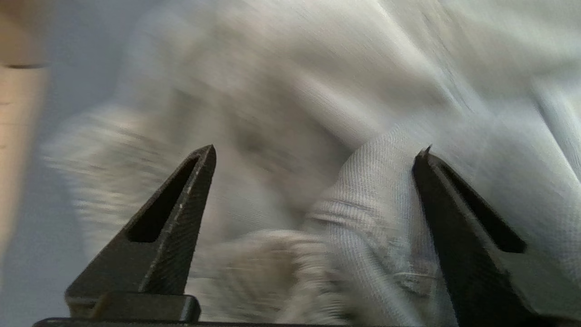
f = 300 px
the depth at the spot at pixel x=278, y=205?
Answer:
Depth: 14.7 centimeters.
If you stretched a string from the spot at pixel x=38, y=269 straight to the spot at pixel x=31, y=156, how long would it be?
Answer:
The distance is about 7.1 centimeters.
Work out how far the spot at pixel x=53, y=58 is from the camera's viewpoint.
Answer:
The spot at pixel x=53, y=58 sits about 20.0 centimeters away.
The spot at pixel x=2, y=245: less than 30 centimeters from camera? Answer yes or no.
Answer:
Yes.
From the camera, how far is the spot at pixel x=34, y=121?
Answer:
The camera is 19.2 centimeters from the spot at pixel x=34, y=121.
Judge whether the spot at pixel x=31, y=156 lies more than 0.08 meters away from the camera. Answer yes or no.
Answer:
Yes.
